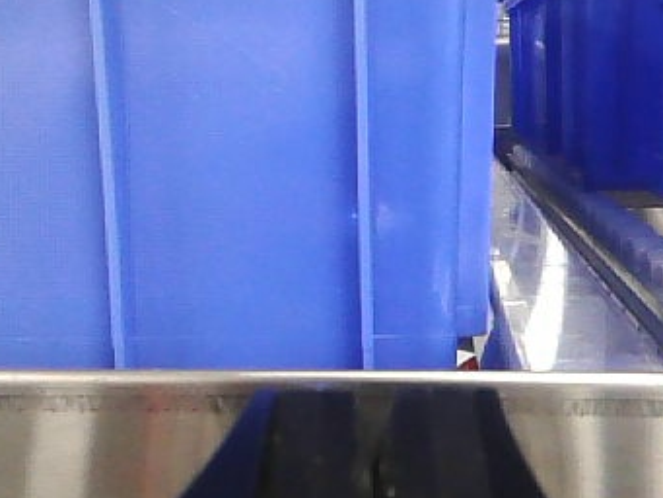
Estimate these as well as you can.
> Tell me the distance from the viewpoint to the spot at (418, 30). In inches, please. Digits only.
9.2
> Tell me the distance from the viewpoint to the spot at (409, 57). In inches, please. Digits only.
9.3
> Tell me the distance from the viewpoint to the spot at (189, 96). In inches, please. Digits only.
9.6
